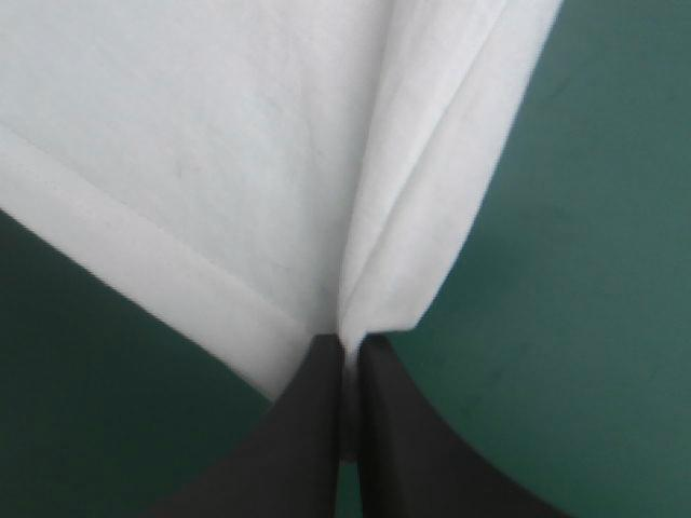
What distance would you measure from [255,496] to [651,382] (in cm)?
18.2

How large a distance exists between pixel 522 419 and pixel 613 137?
4.25 inches

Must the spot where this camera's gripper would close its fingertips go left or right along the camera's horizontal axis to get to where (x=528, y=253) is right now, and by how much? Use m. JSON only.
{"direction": "right", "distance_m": 0.065}

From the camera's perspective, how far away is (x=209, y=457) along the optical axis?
0.713 ft

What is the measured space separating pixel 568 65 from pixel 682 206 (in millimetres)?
63

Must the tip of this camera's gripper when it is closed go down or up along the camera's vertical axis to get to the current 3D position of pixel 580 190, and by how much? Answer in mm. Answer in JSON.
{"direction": "up", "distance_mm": 48}

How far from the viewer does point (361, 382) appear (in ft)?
0.35

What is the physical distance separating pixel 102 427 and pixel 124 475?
22mm

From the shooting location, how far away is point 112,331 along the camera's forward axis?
21.1cm

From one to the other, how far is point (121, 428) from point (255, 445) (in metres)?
0.17

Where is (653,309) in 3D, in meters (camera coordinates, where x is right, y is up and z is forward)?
(0.110, -0.027, 0.192)

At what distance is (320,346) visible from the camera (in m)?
0.11

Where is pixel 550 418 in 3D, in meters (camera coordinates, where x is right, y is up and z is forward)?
(0.077, -0.069, 0.201)

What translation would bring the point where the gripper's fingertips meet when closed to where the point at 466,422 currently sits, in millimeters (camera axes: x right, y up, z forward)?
(46, -40, 83)

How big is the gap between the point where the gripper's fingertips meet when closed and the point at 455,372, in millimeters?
93

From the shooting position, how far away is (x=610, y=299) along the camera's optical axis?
19.3 centimetres

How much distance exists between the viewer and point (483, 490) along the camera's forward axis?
65mm

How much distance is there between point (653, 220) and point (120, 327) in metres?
0.20

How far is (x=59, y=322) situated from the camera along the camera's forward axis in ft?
0.70

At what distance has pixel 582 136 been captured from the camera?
18.8 cm

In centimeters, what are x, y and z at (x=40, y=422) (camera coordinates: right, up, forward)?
(-12.5, -7.8, 22.1)

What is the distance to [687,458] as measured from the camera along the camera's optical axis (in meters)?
0.20
